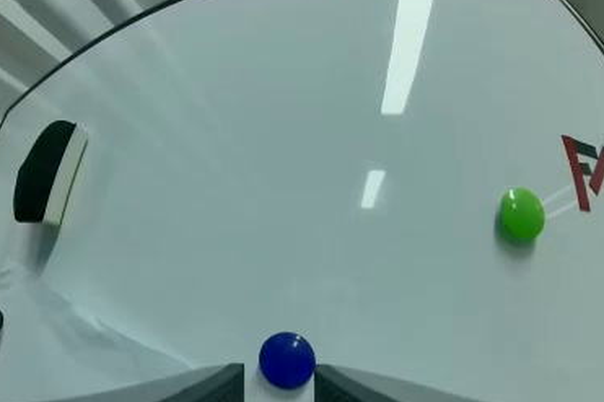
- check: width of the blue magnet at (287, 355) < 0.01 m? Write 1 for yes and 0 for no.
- 0
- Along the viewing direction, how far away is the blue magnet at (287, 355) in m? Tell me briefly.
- Around 0.120 m.
